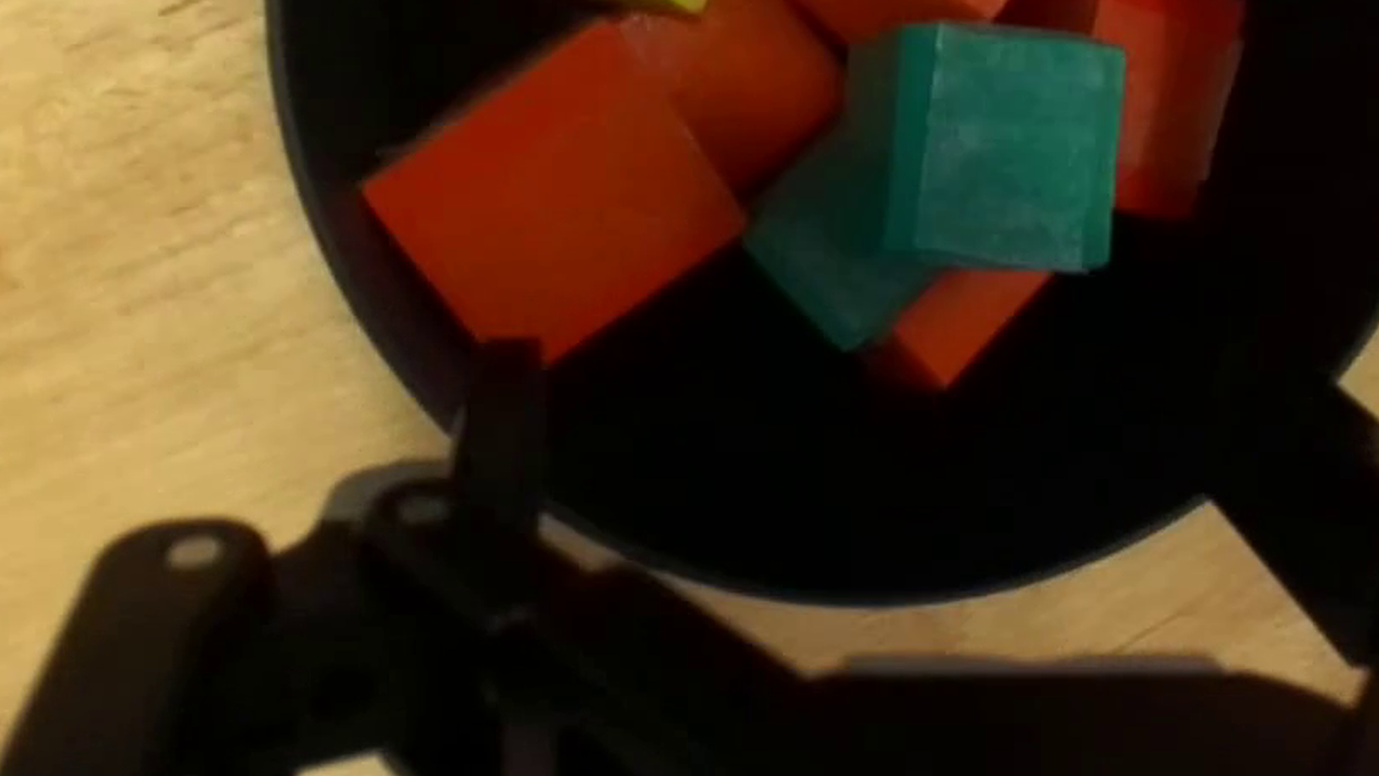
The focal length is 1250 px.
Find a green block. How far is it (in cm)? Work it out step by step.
Pixel: (1009, 148)
Edges: (971, 265), (991, 28)
Size in pixels = √((991 - 971)² + (265 - 28)²) = 238 px
Physical size ≈ 3.3 cm
Distance = focal length · physical size / size in pixels = 1250 · 3.3 / 238 = 17.3 cm
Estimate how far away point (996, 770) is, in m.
0.083
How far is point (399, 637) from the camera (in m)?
0.111
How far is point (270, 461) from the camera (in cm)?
24.0
